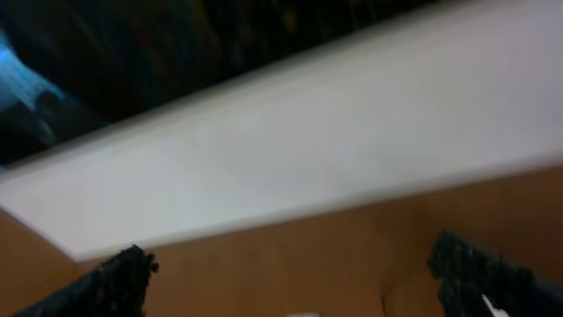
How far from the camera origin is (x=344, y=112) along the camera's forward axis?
23.20 inches

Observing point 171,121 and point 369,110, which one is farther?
point 171,121

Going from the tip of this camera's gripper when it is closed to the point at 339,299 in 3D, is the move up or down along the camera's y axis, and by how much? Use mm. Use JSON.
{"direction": "down", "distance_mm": 246}

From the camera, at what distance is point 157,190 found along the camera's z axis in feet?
2.492

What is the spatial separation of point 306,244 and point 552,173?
1.798 feet

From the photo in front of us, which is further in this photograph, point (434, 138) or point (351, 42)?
point (434, 138)

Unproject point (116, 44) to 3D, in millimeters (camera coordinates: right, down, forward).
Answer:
(-425, -296, 742)

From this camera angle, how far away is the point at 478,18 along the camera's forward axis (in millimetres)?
475

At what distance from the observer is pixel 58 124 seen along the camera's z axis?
71.8cm

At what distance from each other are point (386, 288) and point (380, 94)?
0.375m

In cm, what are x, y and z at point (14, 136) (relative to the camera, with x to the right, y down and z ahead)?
(-69.8, -5.6, 74.7)

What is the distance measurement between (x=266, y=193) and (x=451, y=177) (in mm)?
452

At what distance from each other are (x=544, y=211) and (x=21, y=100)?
1168 mm

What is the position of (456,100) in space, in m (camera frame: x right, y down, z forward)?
(0.355, -0.112, 0.563)

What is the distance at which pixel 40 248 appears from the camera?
2.938 feet

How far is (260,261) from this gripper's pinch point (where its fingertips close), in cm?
64.6

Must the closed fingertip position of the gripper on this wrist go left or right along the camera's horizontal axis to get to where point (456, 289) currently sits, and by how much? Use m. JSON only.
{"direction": "right", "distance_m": 0.052}

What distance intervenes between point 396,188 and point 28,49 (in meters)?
0.906

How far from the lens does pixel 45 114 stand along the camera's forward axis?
704 mm

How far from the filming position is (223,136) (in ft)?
2.098

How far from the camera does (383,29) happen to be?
0.523 metres

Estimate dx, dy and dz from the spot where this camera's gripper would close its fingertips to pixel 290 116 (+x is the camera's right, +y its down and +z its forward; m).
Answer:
(0.026, -0.120, 0.507)

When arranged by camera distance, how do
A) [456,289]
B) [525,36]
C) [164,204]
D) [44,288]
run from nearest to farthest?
[456,289] < [525,36] < [164,204] < [44,288]

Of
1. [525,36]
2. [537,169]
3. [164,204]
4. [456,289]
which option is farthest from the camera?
[164,204]

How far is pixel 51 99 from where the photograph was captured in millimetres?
677

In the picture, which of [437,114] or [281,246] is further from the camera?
[281,246]

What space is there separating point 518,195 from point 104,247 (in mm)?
1168
